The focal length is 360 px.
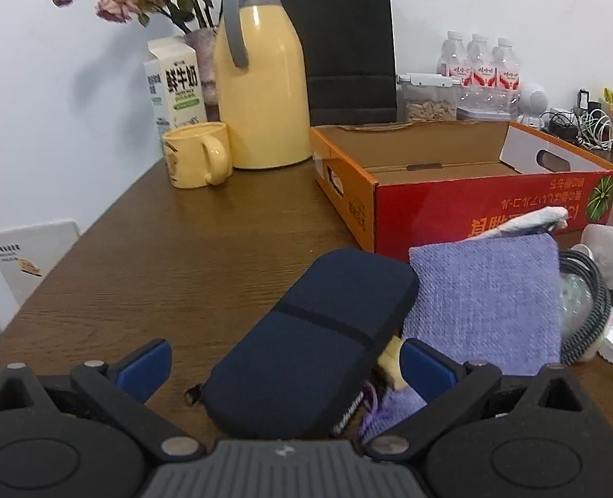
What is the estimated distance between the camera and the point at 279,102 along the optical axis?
0.491 m

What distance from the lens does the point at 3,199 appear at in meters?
0.790

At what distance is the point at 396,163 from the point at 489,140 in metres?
0.160

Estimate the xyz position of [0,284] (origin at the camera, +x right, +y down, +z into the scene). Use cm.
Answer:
(-110.6, 12.7, 94.4)

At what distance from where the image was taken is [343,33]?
557 millimetres

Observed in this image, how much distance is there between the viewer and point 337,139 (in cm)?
44.5

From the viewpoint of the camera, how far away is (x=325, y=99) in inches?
24.31

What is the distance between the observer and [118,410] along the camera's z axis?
0.066 m

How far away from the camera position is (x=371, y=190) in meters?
0.247

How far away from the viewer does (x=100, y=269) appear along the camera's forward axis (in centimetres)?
31.5

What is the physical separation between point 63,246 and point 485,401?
1.097 metres

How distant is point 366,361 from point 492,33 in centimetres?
82.2

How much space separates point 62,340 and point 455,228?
32.2 cm

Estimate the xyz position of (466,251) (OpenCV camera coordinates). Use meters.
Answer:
(0.098, 0.001, 0.205)

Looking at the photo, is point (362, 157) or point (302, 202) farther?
point (362, 157)

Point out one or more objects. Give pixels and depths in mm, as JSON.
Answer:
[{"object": "lilac knitted cloth", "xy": [486, 302], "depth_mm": 185}, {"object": "dark navy fabric case", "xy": [318, 341], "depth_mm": 176}]

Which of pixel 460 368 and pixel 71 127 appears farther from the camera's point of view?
pixel 71 127

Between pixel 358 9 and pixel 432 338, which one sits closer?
pixel 432 338
